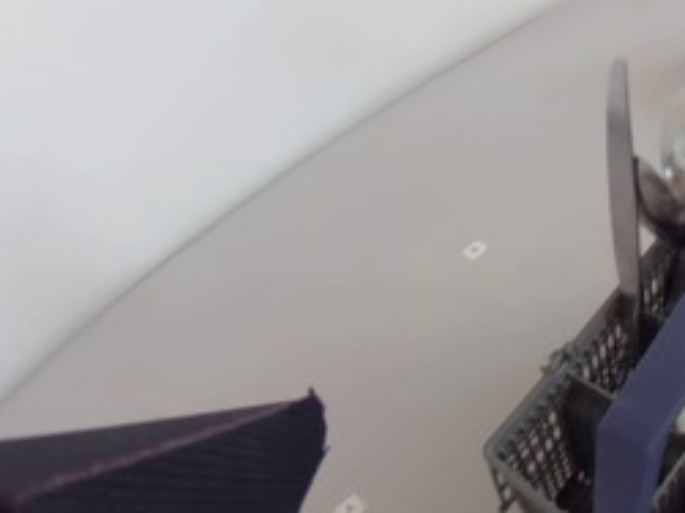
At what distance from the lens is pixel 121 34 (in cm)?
55.1

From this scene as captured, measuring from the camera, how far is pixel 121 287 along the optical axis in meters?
0.669

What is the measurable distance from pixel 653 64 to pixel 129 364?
0.635 meters

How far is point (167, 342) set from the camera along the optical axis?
0.574 m

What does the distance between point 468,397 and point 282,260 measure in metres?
0.248

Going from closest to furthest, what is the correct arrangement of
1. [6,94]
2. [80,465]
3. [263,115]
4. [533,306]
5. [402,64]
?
[80,465]
[533,306]
[6,94]
[263,115]
[402,64]

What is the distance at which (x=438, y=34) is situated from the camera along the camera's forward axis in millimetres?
726

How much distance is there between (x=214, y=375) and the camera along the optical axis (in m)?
0.520

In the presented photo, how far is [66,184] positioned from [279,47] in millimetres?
265

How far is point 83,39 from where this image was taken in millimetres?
534

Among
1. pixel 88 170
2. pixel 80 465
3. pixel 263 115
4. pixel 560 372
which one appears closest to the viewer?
pixel 80 465

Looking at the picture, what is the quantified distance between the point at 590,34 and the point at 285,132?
15.48 inches

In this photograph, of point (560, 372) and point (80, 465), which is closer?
point (80, 465)

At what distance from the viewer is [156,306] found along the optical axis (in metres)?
0.619

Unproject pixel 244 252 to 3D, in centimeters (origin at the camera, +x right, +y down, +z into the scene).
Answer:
(-10.0, -0.4, 62.2)

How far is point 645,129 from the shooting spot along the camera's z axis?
1.739 feet

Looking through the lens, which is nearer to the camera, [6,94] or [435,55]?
[6,94]

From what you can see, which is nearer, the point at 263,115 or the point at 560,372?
the point at 560,372

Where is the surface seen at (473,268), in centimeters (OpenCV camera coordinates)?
(10.5, 1.0, 49.1)

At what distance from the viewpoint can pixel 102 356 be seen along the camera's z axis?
600mm

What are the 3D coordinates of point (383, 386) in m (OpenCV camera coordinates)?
(0.028, 0.094, 0.445)

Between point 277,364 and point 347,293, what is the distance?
0.280 feet

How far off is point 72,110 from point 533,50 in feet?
1.753
